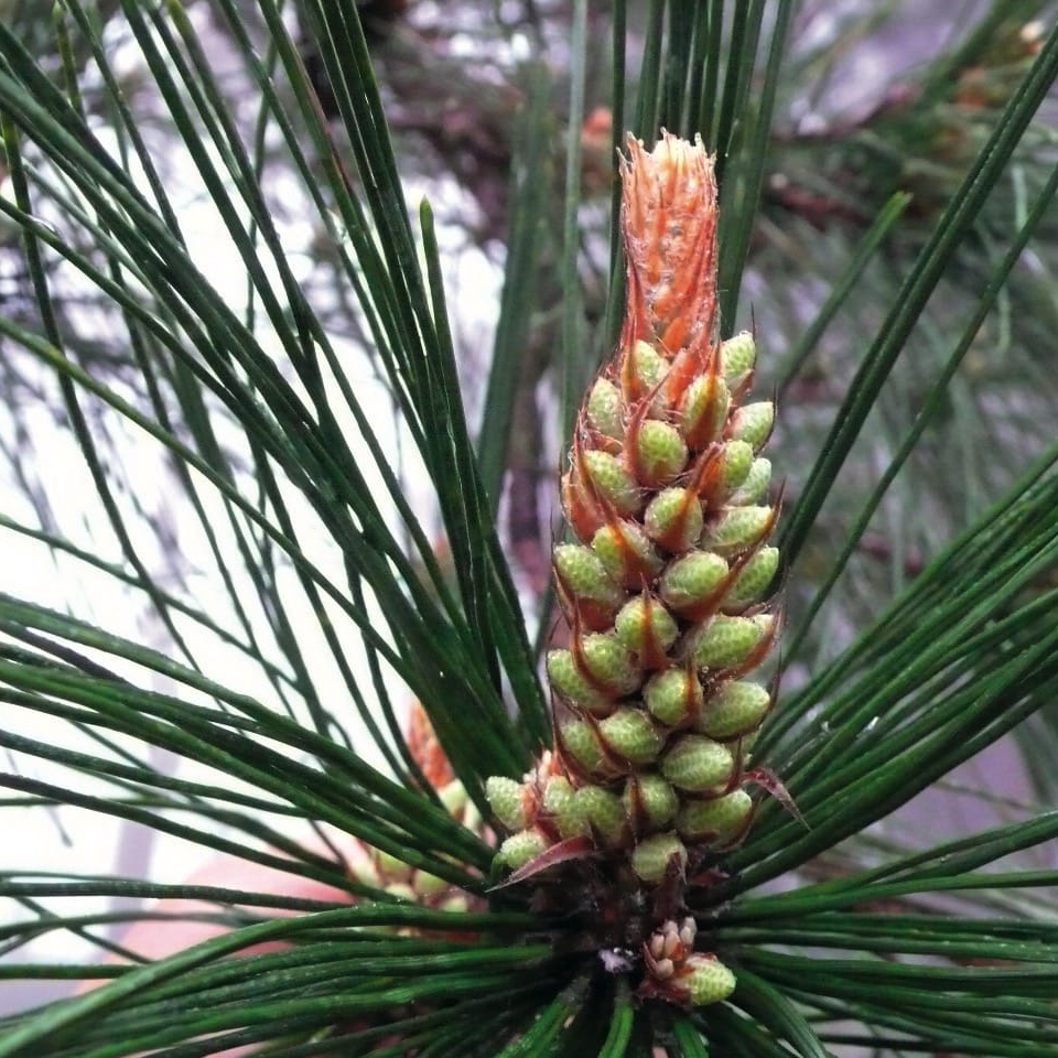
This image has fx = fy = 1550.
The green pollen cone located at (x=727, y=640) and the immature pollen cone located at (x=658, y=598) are 7 mm apart.
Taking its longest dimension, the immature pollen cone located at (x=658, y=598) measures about 74 mm.
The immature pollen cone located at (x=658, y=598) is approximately 19 mm in width.
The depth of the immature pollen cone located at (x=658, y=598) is 133 mm.
